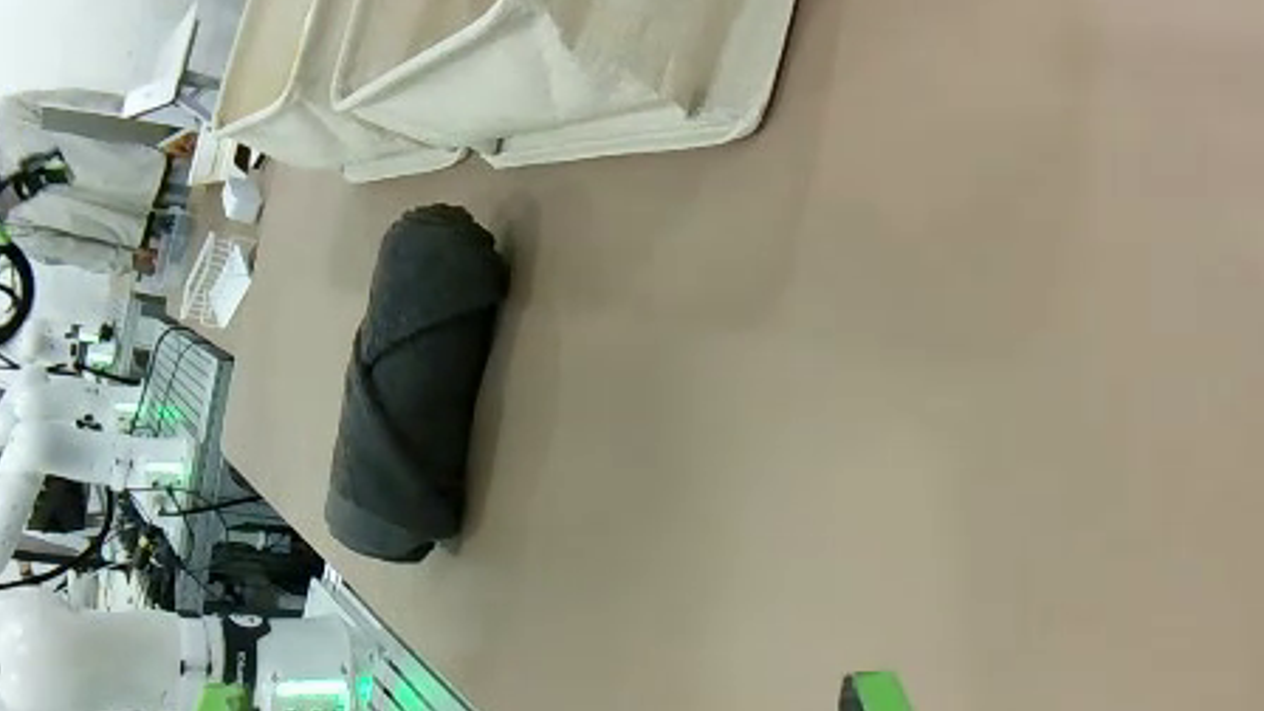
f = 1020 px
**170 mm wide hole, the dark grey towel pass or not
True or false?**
True

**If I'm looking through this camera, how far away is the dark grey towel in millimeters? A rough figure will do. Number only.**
572

